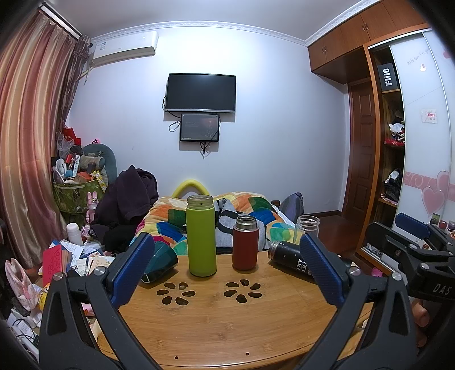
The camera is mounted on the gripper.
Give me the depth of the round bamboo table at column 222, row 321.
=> 22.6cm
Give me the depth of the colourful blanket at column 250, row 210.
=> 104.4cm
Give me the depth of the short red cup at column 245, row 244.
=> 37.2cm
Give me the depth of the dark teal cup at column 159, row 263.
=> 32.1cm
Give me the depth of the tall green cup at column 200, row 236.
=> 34.6cm
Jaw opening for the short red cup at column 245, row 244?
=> 5.9cm
